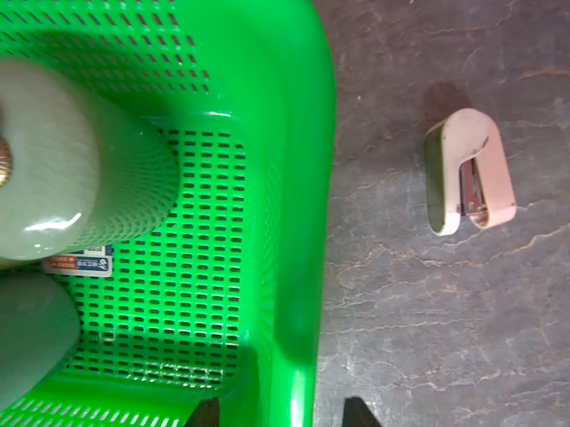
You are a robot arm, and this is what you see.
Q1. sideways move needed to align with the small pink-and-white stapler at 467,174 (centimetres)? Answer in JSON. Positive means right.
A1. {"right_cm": 11.0}

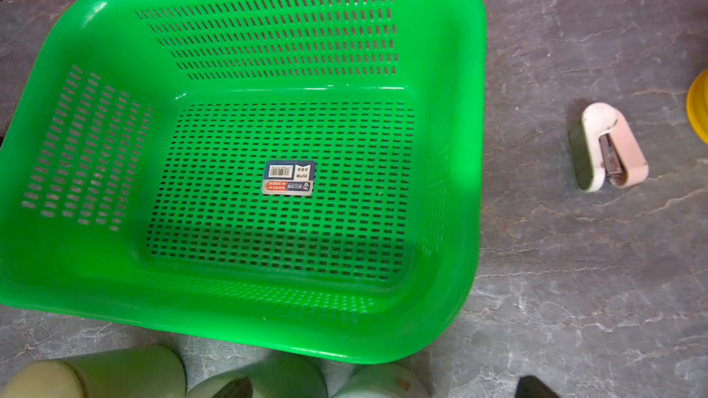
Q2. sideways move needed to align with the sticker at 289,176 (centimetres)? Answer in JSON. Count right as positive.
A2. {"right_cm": -9.4}

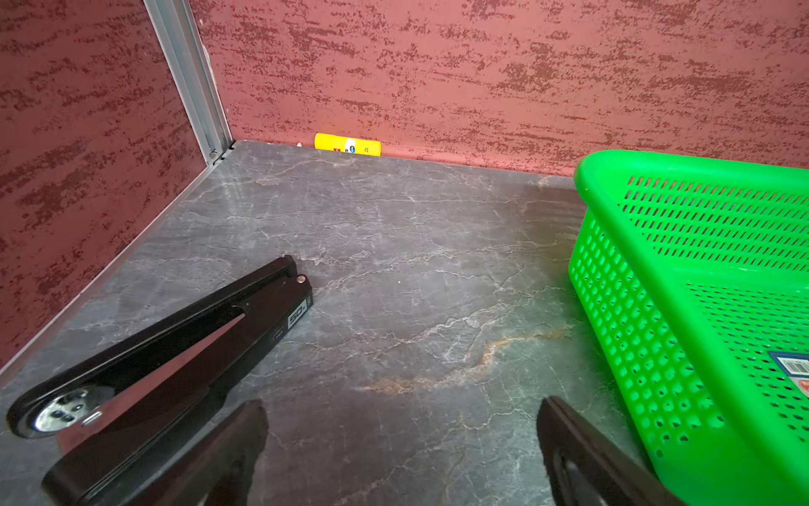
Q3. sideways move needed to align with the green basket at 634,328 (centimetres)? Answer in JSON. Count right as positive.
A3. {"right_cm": 14.5}

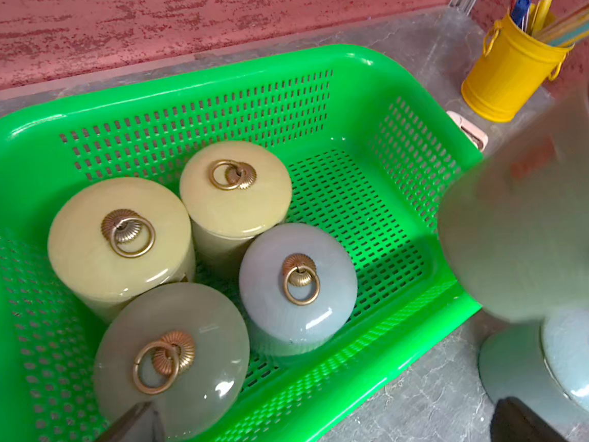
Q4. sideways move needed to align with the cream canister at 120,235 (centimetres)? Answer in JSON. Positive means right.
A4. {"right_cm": -12.4}

